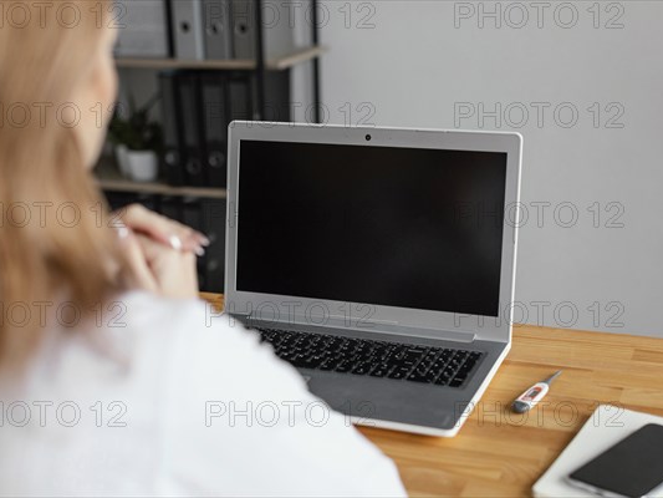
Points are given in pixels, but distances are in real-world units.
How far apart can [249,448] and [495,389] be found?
661 millimetres

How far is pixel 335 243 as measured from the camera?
4.90 feet

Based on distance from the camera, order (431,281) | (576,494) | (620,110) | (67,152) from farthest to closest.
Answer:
(620,110), (431,281), (576,494), (67,152)

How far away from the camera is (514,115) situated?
2791 millimetres

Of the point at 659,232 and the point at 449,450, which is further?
the point at 659,232

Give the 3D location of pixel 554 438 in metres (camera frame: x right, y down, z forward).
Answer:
(0.26, 0.22, 1.19)

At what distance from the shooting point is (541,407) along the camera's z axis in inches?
50.3

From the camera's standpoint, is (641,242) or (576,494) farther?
(641,242)

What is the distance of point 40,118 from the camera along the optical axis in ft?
2.18

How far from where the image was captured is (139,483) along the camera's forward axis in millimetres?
717

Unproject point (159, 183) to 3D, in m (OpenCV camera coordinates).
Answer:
(-0.51, -0.19, 3.00)

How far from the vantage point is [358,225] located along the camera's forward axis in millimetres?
1480

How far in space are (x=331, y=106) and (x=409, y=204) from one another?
160cm

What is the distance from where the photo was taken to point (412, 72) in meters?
2.87

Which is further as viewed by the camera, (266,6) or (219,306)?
(266,6)

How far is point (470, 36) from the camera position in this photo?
278cm

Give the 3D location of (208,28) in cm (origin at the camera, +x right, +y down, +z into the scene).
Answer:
(-34, -61, 277)

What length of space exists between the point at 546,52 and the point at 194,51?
963 millimetres

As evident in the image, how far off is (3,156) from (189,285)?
52 centimetres

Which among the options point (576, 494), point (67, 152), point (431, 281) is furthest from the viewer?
point (431, 281)

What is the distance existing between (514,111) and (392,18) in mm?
434

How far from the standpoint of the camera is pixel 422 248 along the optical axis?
4.74ft

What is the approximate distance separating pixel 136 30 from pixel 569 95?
47.9 inches
